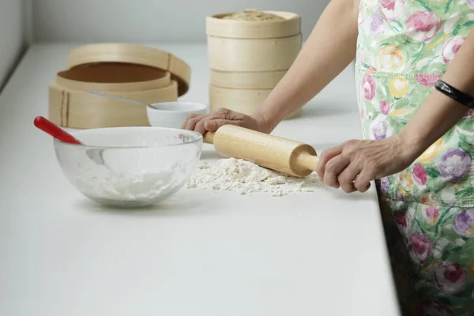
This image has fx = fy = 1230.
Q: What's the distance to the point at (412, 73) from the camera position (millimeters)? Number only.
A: 2159
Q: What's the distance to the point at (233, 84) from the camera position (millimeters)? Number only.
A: 2751
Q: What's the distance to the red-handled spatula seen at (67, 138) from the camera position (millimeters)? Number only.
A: 2014
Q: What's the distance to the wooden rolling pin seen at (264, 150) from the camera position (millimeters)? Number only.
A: 2168
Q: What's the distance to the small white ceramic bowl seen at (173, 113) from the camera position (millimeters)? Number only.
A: 2491
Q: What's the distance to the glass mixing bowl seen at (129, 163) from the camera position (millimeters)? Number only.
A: 1967
